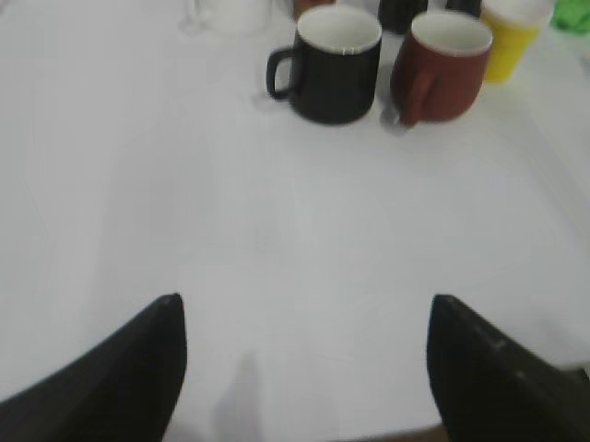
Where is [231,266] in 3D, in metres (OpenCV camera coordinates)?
(-0.049, 0.047, 0.350)

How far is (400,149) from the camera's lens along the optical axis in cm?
44.4

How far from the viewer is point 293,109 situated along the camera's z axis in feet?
1.555

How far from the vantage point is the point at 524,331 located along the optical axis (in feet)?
1.077

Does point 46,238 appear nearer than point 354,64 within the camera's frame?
Yes

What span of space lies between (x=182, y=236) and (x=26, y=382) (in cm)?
14.1

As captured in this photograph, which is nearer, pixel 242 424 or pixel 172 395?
pixel 172 395

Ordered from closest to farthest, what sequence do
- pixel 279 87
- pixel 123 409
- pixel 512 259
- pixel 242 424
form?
pixel 123 409, pixel 242 424, pixel 512 259, pixel 279 87

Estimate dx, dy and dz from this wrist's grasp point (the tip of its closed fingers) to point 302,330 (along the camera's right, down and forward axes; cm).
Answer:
(0.3, 5.2, 20.0)

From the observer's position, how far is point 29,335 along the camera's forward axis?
309 mm

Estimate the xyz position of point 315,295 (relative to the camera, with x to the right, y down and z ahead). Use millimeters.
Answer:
(15, 67, 338)

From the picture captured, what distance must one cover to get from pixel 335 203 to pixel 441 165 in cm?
11.6

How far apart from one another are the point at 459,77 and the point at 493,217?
133 millimetres

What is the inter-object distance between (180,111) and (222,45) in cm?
13.0

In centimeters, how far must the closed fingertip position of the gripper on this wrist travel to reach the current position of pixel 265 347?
20.2

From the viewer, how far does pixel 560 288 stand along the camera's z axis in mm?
353

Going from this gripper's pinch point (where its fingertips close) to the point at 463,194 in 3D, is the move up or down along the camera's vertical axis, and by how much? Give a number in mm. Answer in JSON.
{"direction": "up", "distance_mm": 45}

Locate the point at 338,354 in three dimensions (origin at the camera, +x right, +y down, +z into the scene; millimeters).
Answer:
(30, 101, 310)

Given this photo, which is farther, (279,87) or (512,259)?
(279,87)

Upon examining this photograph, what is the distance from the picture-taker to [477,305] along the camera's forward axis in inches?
13.38

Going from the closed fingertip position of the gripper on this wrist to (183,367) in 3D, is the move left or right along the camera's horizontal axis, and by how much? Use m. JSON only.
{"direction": "left", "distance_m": 0.032}

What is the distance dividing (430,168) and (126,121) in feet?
0.979

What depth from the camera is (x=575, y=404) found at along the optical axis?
0.070m

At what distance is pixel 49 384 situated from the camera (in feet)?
0.252

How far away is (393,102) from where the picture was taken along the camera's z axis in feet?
1.608

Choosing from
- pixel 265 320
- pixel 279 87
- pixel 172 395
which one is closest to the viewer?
pixel 172 395

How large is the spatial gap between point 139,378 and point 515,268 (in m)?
0.341
